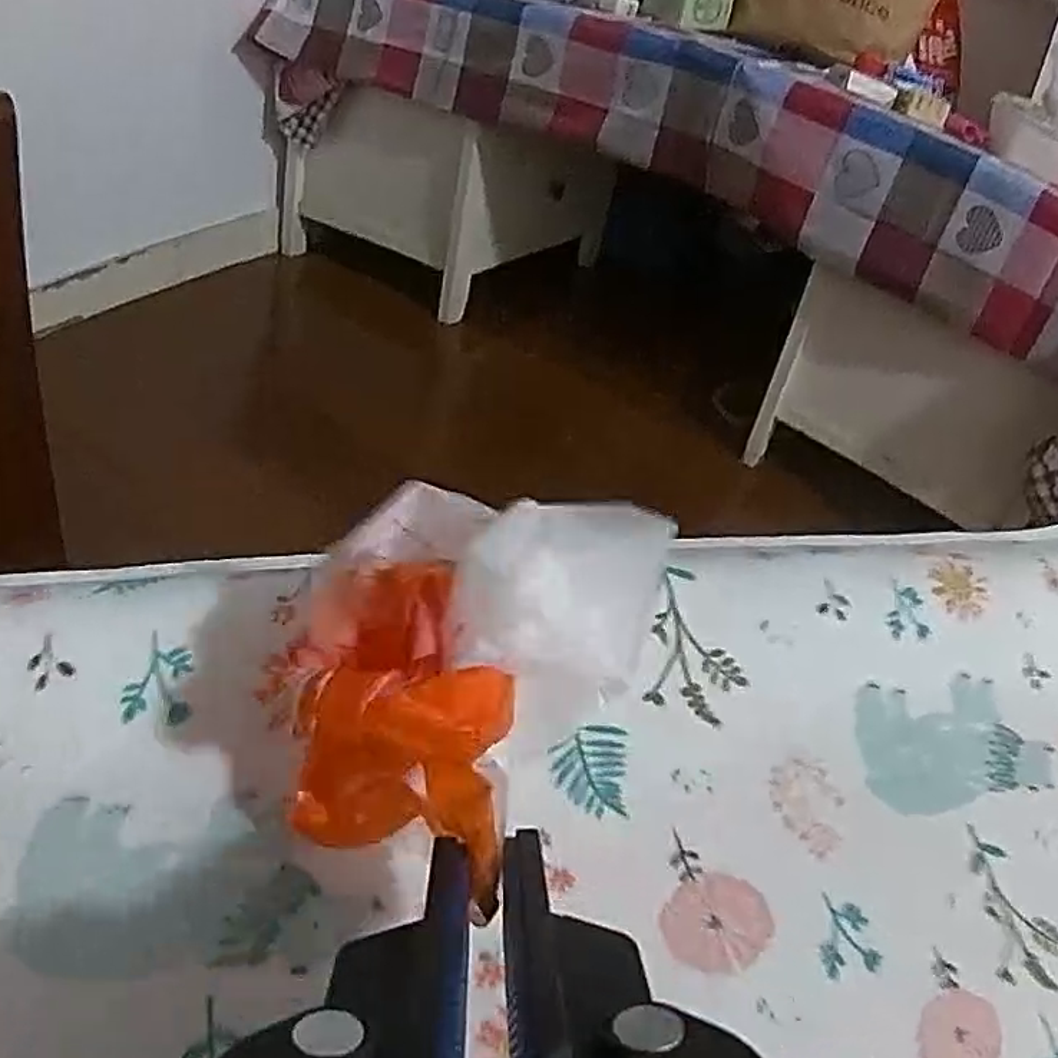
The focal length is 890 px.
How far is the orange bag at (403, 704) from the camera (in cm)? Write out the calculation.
Physical size ≈ 4.1 cm
Edge pixels: (393, 833), (415, 563)
Apparent size = √((415 - 393)² + (833 - 563)²) = 271 px
Depth = focal length × physical size / apparent size = 890 × 4.1 / 271 = 13.5 cm
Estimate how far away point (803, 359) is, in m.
1.05
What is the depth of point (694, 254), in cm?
153.6
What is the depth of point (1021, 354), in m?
0.82
